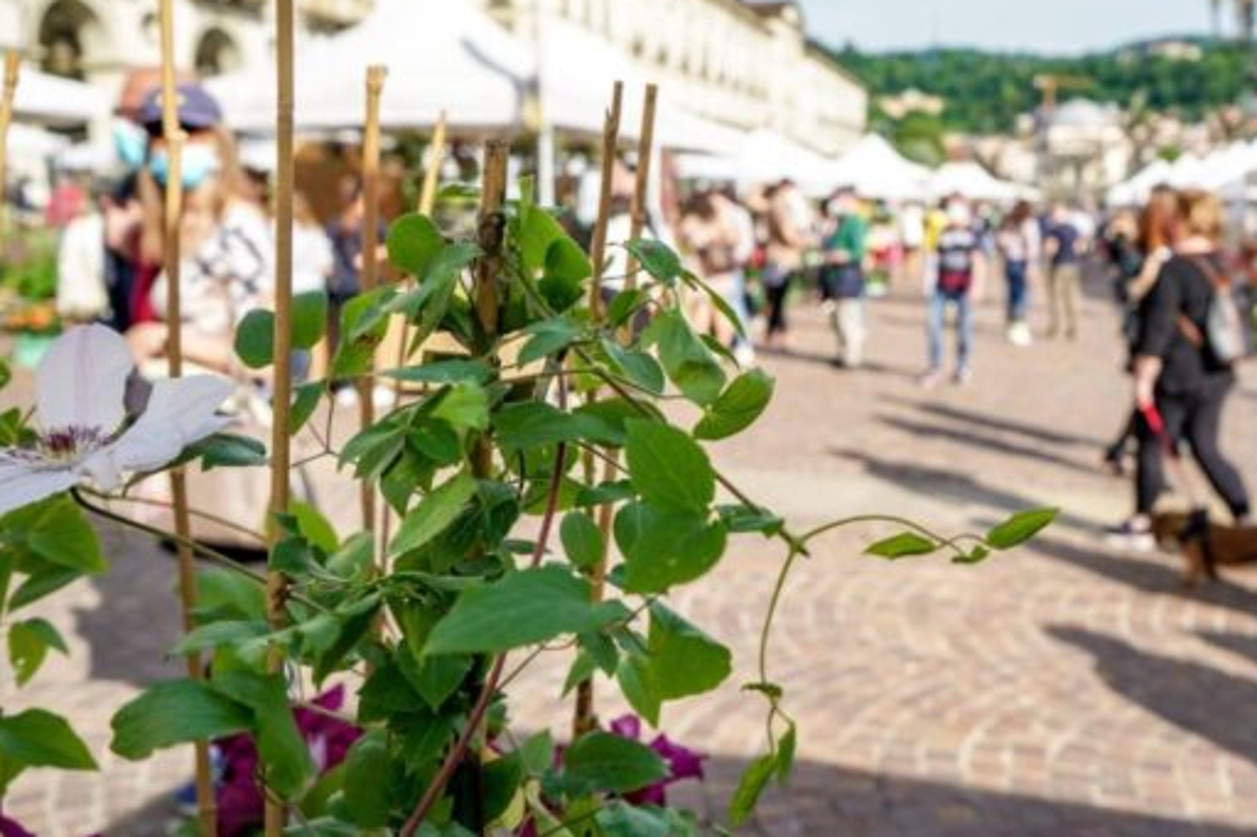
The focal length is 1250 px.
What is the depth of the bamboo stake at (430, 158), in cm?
146.2
